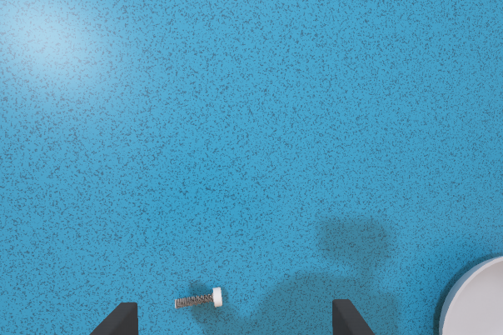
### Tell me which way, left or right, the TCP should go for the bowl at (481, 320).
Right.

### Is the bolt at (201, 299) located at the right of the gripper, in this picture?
No.

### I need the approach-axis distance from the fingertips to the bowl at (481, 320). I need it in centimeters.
11cm.

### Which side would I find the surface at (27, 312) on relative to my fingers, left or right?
Left.

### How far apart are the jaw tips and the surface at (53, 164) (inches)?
5in.

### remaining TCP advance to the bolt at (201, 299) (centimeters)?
6cm.

